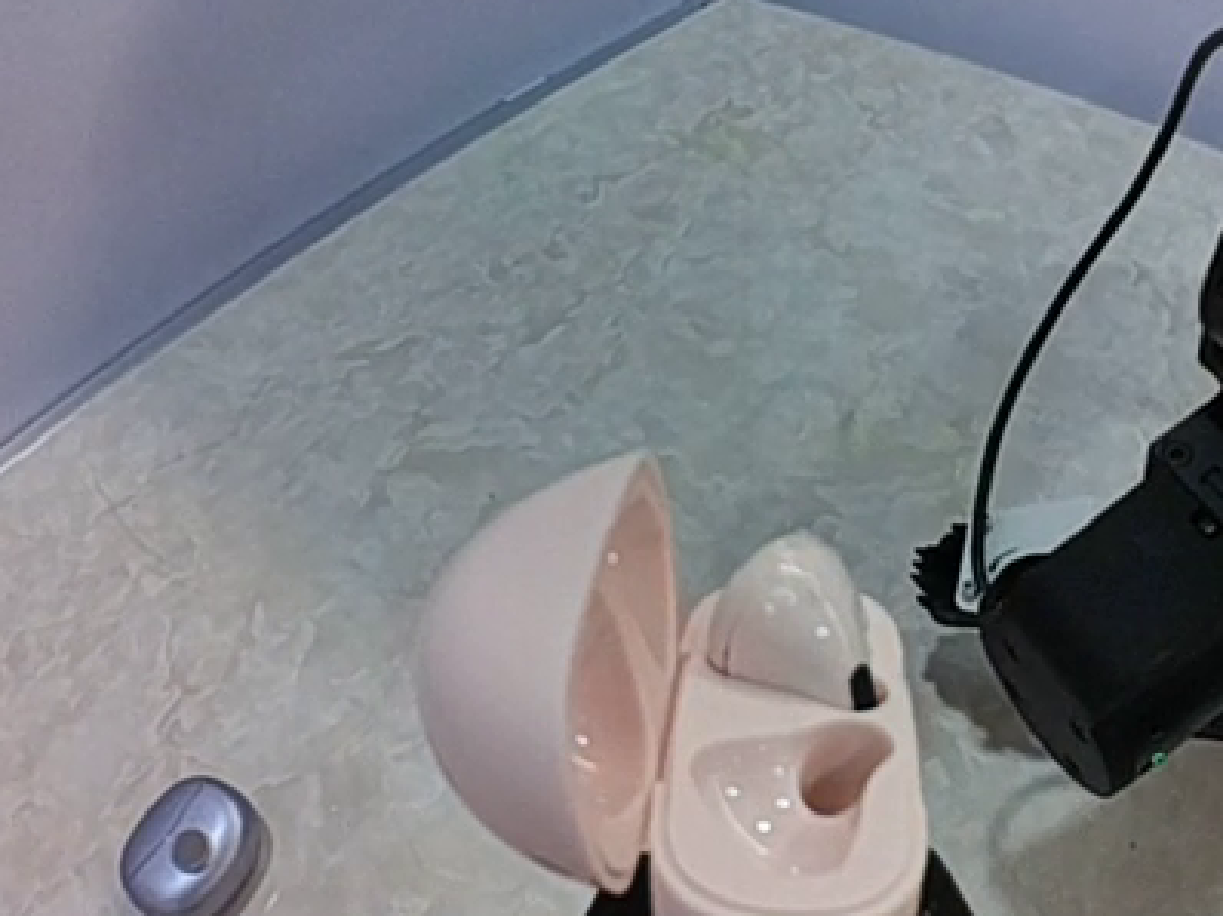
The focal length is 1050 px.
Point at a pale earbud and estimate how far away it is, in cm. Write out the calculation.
Location: (797, 613)
Edge pixels: (721, 593), (864, 631)
Apparent size = sqrt((864 - 721)^2 + (631 - 593)^2) = 148 px
Actual size ≈ 1.3 cm
Distance = focal length * actual size / apparent size = 1050 * 1.3 / 148 = 9.2 cm
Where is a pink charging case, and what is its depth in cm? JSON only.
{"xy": [775, 865], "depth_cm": 6.8}
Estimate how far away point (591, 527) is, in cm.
8.0
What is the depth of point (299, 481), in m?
0.486
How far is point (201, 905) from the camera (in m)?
0.310
